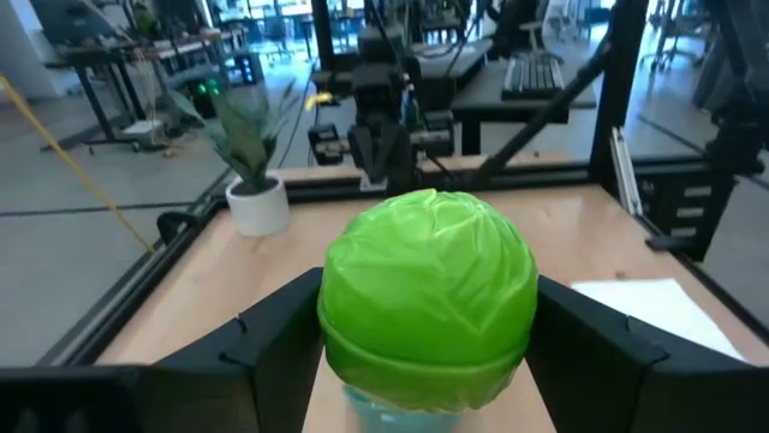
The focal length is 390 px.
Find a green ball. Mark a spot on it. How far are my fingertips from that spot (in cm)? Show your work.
Where the fingertips would meet: at (423, 288), depth: about 11.0 cm
Green ball: at (428, 298), depth: about 7.1 cm
Forward = object depth - fingertip depth = 7.1 - 11.0 = -3.9 cm
Right of the fingertips: about -0.3 cm
Down from the fingertips: about -0.5 cm
Straight-line distance = sqrt(forward^2 + right^2 + down^2) = sqrt((-3.9)^2 + (-0.3)^2 + (-0.5)^2) = 3.9 cm
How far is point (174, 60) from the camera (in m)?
4.455
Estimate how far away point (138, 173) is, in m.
3.360
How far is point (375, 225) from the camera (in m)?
0.084
